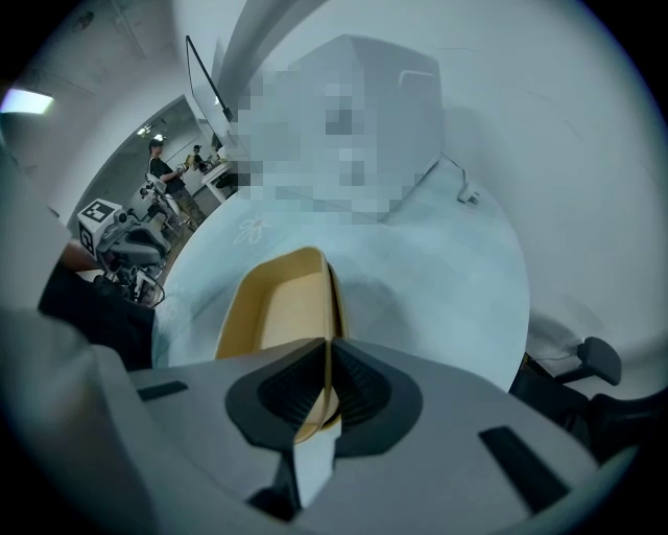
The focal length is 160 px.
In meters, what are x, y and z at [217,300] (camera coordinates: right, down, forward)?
(-0.239, 0.074, 0.278)

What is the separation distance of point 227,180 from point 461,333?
3863 mm

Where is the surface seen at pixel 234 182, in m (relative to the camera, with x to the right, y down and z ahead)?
(-2.085, -1.718, 2.770)

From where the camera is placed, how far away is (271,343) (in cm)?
15.5

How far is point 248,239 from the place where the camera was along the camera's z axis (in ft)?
1.186

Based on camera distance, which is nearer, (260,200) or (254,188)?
(260,200)

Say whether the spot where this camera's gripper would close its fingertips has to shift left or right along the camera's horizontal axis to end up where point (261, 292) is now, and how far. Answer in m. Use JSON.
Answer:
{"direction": "left", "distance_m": 0.085}

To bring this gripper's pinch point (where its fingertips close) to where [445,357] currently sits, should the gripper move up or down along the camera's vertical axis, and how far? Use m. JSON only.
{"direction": "down", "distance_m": 0.045}

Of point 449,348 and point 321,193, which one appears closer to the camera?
point 449,348

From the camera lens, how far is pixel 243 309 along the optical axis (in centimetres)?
16.3

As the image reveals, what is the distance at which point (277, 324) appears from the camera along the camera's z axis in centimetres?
16.6

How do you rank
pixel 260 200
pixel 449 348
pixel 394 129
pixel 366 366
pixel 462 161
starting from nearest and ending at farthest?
pixel 366 366 < pixel 449 348 < pixel 394 129 < pixel 462 161 < pixel 260 200

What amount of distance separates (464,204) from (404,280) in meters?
0.206

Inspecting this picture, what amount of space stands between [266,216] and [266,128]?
0.714 ft

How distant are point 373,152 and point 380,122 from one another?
35 millimetres

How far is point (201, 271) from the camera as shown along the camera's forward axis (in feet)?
1.173

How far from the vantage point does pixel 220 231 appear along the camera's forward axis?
0.452 m

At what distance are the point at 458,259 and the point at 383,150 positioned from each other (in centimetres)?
17.4

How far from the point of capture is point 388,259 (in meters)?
0.219

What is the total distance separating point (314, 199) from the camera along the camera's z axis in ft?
1.228

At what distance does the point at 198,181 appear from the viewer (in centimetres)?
307.4

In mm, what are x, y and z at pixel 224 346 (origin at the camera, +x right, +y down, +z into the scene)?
(-114, 86, 135)

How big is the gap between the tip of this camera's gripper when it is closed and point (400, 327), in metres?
0.102

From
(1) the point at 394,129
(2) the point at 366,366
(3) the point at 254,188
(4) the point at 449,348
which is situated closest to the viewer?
(2) the point at 366,366

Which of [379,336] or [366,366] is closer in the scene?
[366,366]

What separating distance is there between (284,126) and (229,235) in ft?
1.103

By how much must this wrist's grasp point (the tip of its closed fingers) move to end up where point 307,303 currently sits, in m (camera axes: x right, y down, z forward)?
(-0.023, -0.009, 0.065)
